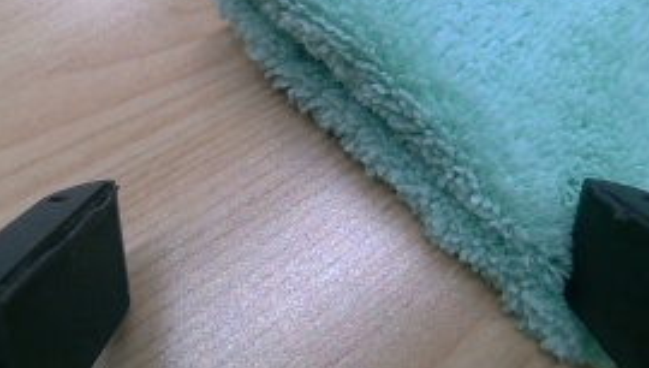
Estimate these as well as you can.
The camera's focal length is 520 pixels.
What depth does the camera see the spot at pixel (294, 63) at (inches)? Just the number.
4.2
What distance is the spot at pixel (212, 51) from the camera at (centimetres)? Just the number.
13.0
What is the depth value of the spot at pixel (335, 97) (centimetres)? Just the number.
10.5
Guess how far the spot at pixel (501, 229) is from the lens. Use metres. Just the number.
0.091
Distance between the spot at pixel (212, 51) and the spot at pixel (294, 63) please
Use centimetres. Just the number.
3.2
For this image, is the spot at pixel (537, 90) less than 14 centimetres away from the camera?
Yes
